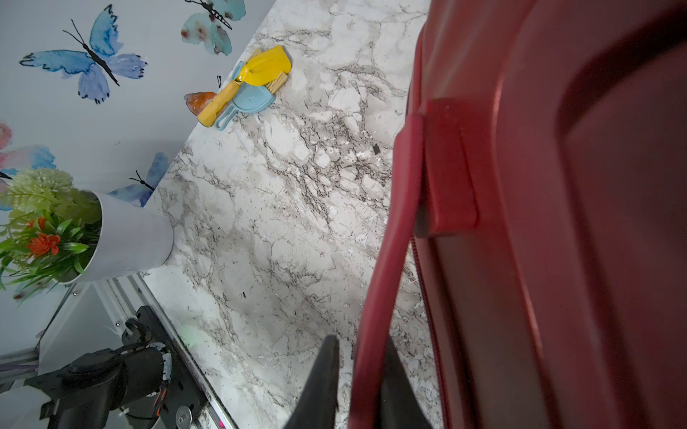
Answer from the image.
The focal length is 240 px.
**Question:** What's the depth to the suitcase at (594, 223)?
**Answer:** 1.9 in

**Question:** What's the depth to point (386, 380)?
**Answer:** 2.4 in

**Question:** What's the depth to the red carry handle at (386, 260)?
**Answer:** 2.4 in

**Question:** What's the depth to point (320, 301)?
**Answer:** 12.8 in

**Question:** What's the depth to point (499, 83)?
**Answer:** 2.4 in

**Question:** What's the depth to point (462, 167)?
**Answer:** 2.6 in

